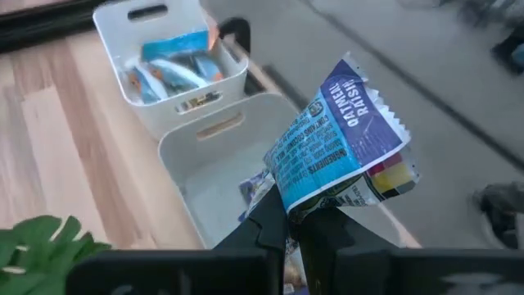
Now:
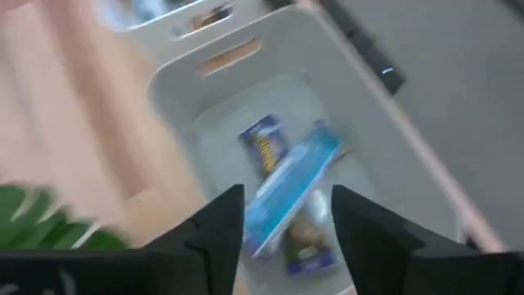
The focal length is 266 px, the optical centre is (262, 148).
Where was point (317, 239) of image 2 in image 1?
[297, 276]
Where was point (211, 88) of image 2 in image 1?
[204, 151]
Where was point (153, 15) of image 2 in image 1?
[157, 98]
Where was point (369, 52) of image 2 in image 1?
hidden
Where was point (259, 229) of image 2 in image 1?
hidden
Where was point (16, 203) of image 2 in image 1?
[54, 228]
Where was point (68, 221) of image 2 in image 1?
[94, 241]
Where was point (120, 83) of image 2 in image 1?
[123, 150]
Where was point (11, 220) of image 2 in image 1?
[50, 240]
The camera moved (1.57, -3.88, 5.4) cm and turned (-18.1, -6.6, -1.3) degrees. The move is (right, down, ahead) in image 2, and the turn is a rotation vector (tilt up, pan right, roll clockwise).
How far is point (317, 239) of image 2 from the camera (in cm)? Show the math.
Same point in image 1: (297, 276)
Lens distortion: small
Without the rotation = (297, 276) rotated by (18.1, 6.6, 1.3) degrees = (322, 186)
Shift in y = 186 − 239 = -53 px
Pixels from centre = 186 − 148 = 38 px
Depth = (focal length × move down − pixels from centre × move ahead) ÷ shift = (266 × (-3.88) − 38 × 5.4) ÷ (-53) = (-1032.08 − 205.2) ÷ (-53) = -1237.28 ÷ (-53) = 23.3 cm
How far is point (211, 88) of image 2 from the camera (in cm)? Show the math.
Same point in image 1: (204, 151)
Lens distortion: small
Without the rotation = (204, 151) rotated by (18.1, 6.6, 1.3) degrees = (235, 64)
Shift in x = 235 − 211 = 24 px
Pixels from centre = 235 − 262 = -27 px
Depth = (focal length × move right − pixels from centre × move ahead) ÷ shift = (266 × 1.57 − (-27) × 5.4) ÷ 24 = (417.62 − (-145.8)) ÷ 24 = 563.42 ÷ 24 = 23.5 cm
